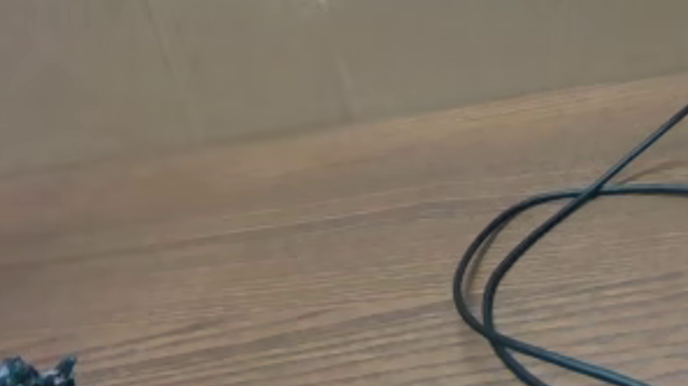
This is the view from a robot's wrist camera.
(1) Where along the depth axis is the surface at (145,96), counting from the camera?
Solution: 70.0 cm.
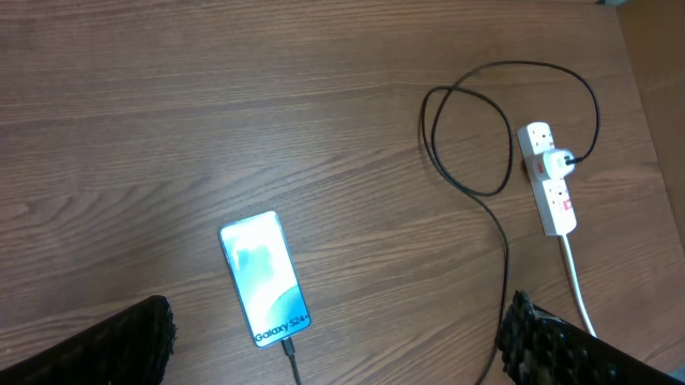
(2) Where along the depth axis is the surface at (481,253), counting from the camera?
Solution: 57.7 cm.
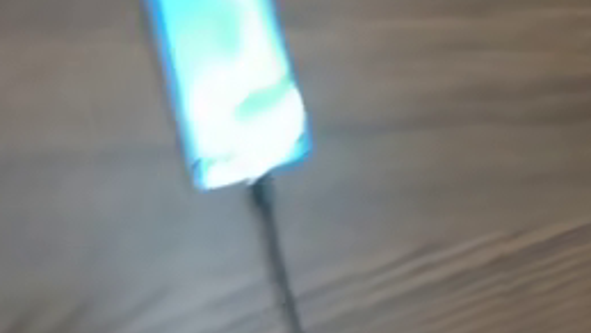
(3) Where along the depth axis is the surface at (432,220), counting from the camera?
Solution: 51.2 cm.
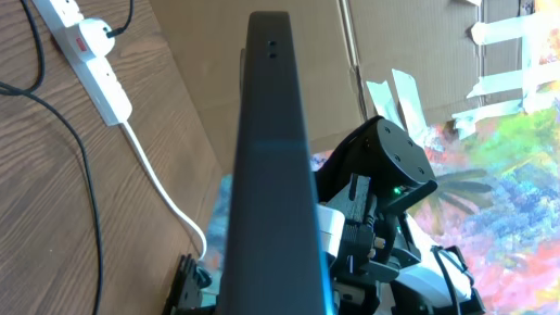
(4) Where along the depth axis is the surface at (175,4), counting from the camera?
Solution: 85.1 cm.
